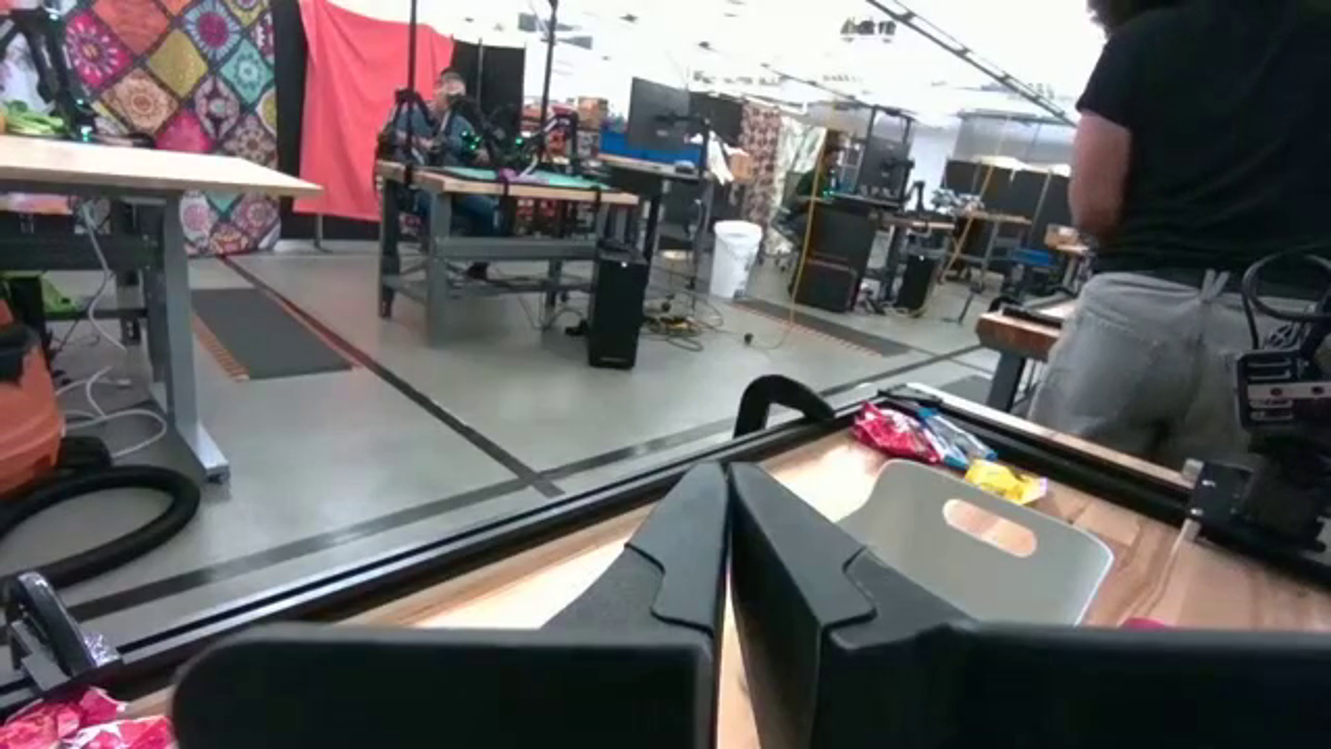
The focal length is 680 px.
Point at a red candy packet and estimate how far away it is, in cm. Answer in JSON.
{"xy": [889, 429], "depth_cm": 70.2}
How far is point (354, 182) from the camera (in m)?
4.290
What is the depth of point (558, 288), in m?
4.145
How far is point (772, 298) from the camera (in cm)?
590.4
